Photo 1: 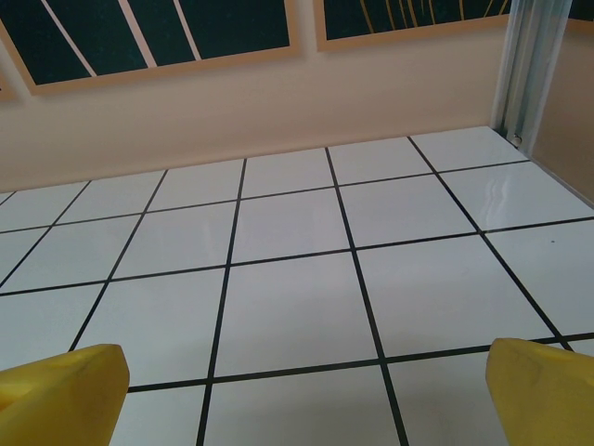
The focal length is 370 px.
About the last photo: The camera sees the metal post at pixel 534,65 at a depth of 0.418 metres.
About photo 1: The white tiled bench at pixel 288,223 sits 0.330 metres from the camera.
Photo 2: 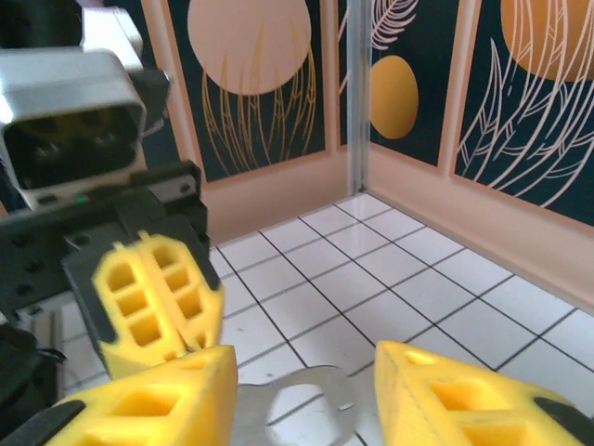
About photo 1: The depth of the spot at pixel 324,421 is 0.184 metres.
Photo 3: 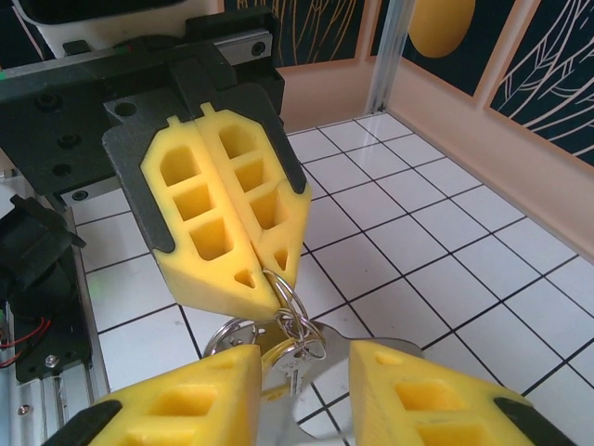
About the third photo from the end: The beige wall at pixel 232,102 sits 0.458 metres from the camera.
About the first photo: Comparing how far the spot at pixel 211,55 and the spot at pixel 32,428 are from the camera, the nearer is the spot at pixel 32,428.
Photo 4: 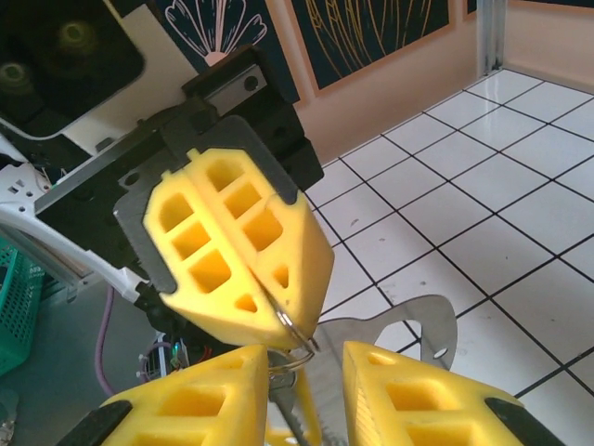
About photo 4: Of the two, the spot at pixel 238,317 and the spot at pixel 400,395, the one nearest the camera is the spot at pixel 400,395.
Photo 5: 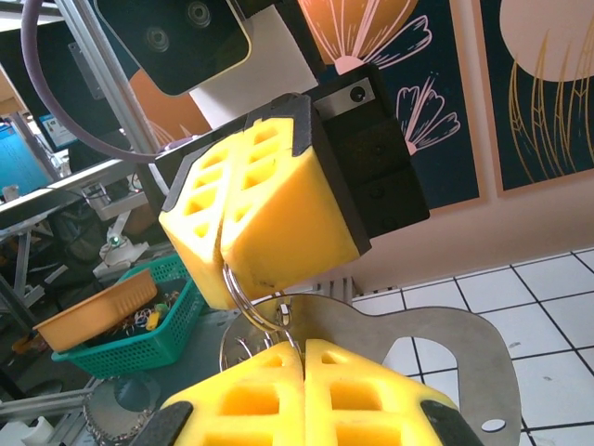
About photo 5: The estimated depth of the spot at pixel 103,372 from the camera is 0.734 metres.
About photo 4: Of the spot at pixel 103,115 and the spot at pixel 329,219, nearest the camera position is the spot at pixel 103,115.
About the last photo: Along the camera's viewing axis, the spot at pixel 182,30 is 0.134 metres out.
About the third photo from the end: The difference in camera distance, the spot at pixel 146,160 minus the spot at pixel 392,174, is -0.613 metres.
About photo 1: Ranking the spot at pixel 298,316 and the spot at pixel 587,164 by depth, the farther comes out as the spot at pixel 587,164.
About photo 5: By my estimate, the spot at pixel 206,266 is 0.089 metres from the camera.
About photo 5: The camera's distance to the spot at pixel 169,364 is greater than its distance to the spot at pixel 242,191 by 0.637 metres.
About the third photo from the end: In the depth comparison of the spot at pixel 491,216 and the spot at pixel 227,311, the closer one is the spot at pixel 227,311.
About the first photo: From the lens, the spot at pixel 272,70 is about 0.439 metres away.
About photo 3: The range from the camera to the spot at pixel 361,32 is 0.805 metres.
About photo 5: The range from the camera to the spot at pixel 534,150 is 0.649 metres.
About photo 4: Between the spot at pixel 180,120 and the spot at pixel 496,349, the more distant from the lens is the spot at pixel 496,349.
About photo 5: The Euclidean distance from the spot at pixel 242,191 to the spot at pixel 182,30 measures 0.077 metres.
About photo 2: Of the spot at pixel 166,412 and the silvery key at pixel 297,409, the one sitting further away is the silvery key at pixel 297,409.
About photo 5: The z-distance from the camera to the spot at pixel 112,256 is 1.294 metres.
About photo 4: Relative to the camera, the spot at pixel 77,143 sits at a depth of 0.126 metres.
